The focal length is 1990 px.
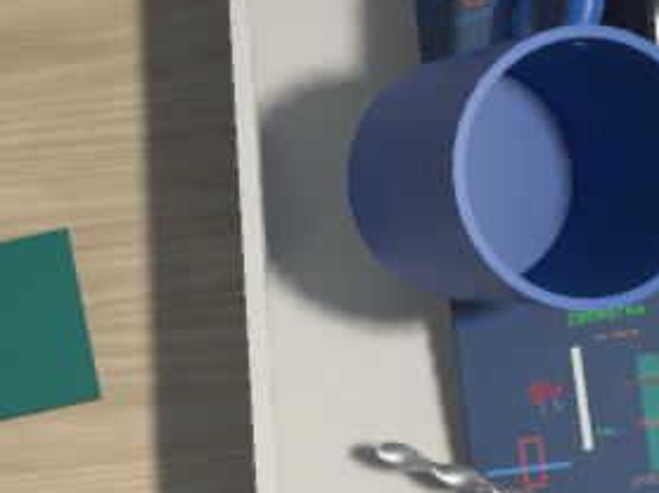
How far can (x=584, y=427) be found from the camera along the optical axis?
60.2 cm

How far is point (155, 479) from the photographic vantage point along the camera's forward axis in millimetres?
625

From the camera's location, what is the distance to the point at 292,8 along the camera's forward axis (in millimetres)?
691

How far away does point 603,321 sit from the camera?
23.93 inches

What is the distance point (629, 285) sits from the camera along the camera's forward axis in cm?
52.5

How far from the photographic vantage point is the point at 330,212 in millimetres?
659
